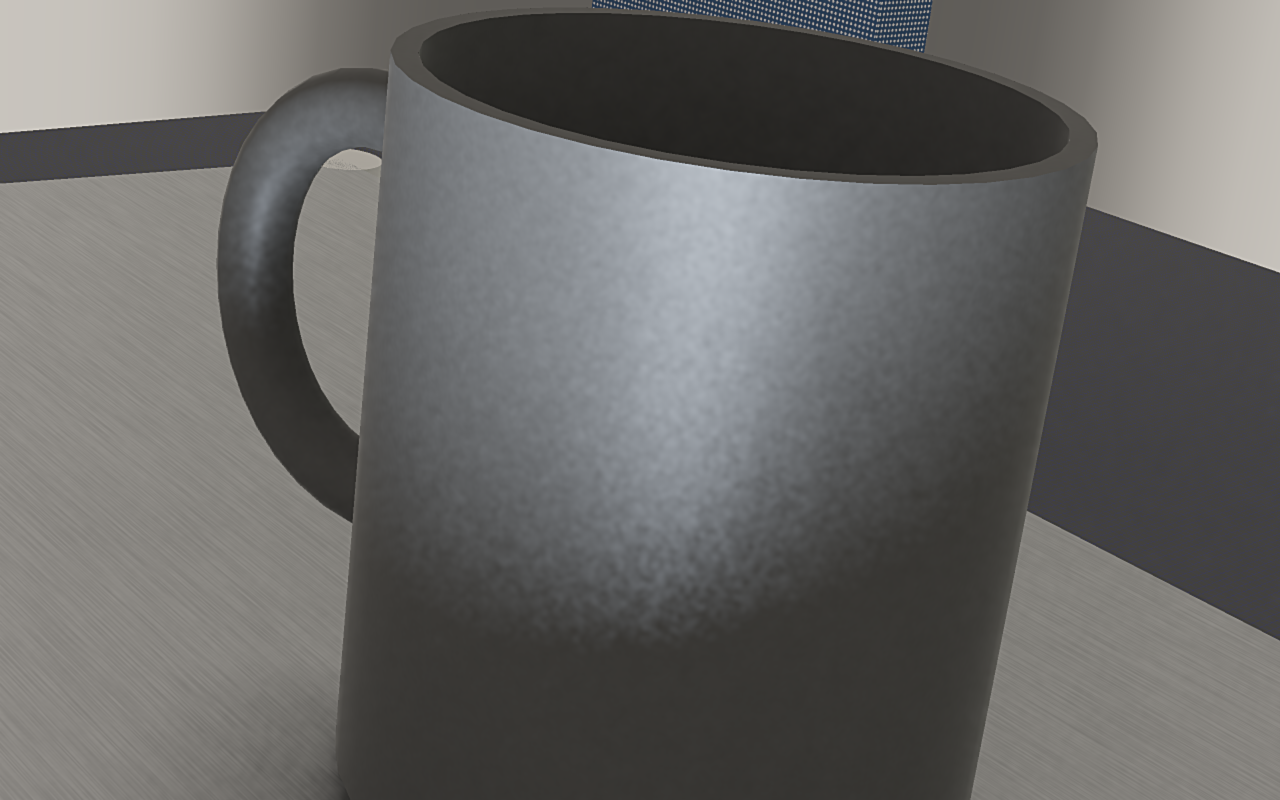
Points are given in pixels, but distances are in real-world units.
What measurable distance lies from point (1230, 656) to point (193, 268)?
212mm

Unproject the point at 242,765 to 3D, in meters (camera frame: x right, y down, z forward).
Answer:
(-0.047, 0.043, 0.261)

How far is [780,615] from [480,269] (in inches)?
1.81

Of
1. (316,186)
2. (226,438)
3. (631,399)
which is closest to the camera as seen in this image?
(631,399)

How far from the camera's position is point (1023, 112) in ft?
0.84

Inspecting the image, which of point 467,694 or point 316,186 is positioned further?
point 316,186

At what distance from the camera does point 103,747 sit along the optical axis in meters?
0.26

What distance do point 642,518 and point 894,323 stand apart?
1.23 inches

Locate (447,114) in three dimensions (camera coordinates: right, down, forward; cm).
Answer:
(-1.9, -2.8, 22.1)

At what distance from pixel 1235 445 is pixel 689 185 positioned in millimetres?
4263

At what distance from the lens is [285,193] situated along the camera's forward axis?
28.4cm

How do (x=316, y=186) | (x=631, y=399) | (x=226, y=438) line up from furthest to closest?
(x=316, y=186) > (x=226, y=438) > (x=631, y=399)

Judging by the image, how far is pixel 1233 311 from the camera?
5175 millimetres

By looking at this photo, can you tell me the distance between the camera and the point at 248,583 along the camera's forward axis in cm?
30.5

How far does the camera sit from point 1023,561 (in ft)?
1.13

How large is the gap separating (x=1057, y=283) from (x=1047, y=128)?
0.03 meters

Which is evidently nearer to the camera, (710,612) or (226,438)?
(710,612)

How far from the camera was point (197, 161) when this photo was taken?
532.3 centimetres

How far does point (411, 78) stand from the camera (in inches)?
8.95

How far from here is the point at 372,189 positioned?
1.628 ft

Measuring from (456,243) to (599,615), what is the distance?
0.132 feet

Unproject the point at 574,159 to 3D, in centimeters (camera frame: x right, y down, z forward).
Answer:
(-0.6, -2.3, 21.1)
